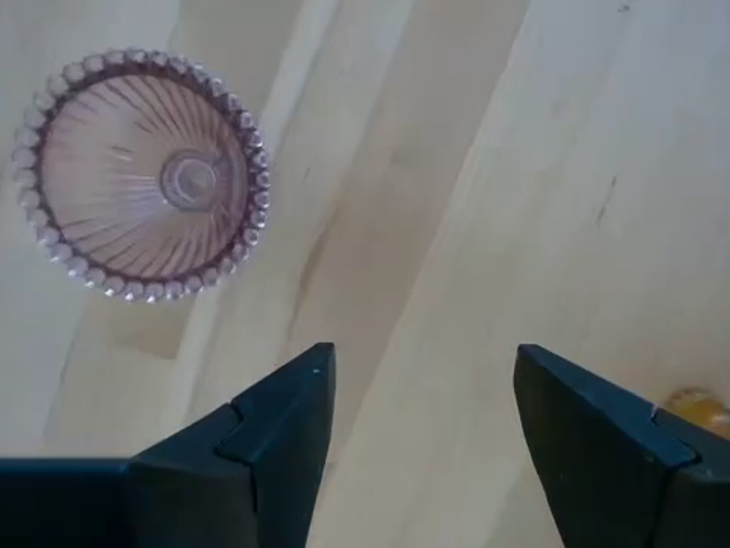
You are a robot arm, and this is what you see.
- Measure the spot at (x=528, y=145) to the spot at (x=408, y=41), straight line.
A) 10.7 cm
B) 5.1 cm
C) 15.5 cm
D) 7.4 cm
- D
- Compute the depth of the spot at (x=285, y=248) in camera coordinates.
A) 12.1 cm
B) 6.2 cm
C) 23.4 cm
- C
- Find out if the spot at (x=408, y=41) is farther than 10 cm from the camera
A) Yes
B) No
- A
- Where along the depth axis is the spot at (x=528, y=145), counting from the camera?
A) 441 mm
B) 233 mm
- B
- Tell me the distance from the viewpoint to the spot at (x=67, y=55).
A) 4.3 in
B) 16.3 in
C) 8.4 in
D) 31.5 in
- C
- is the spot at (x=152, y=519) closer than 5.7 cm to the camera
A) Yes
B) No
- A
